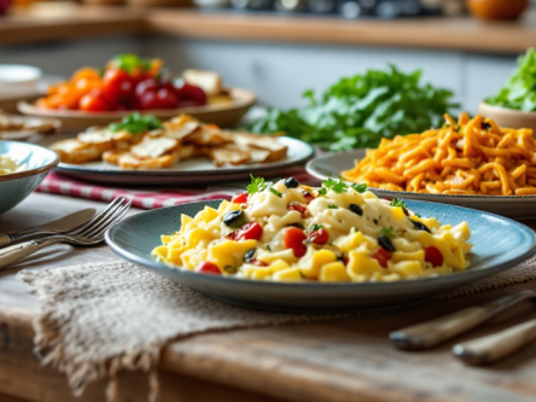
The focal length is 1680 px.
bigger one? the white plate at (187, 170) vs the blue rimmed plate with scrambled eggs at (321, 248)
blue rimmed plate with scrambled eggs
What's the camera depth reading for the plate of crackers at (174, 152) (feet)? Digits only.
5.1
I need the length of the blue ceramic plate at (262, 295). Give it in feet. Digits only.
0.9
